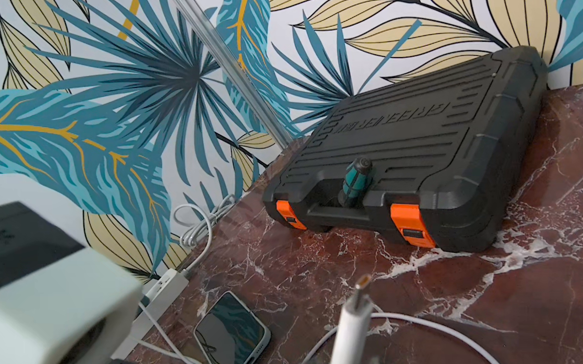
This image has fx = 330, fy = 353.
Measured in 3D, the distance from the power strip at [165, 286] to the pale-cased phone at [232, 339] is 26.0 centimetres.
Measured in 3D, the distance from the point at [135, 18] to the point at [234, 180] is 39.8 centimetres.
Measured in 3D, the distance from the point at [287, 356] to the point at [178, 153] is 58.2 centimetres.
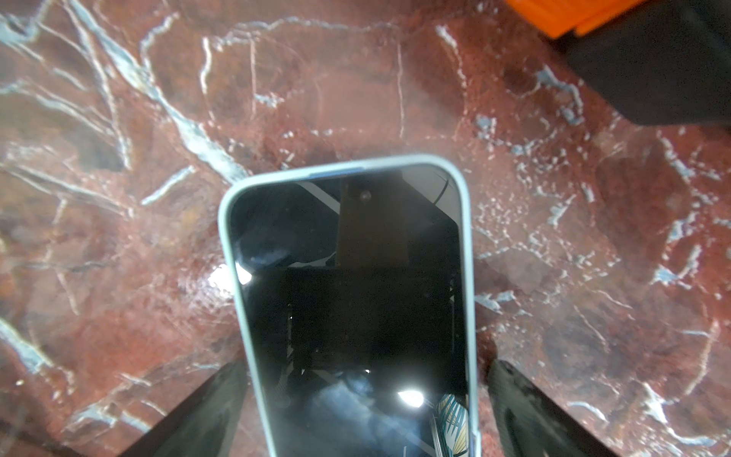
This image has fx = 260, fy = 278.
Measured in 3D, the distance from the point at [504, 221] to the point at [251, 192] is 8.5 centimetres.
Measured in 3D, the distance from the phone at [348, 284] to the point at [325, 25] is 7.6 centimetres.
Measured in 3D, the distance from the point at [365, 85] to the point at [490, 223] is 5.9 centimetres.
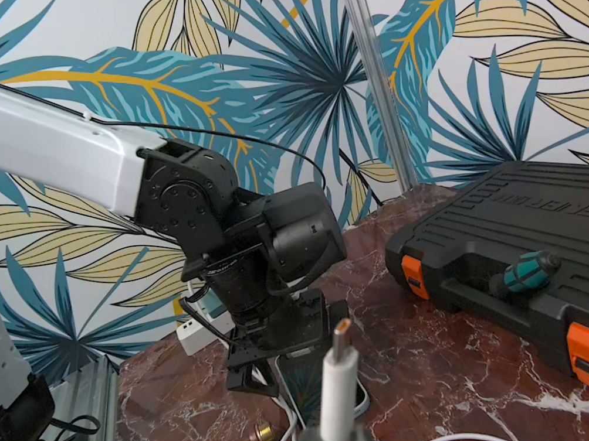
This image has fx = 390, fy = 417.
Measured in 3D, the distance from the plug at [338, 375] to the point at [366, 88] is 88.1 centimetres.
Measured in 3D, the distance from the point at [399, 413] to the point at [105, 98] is 65.2 centimetres.
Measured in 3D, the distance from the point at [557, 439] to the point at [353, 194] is 66.4 centimetres.
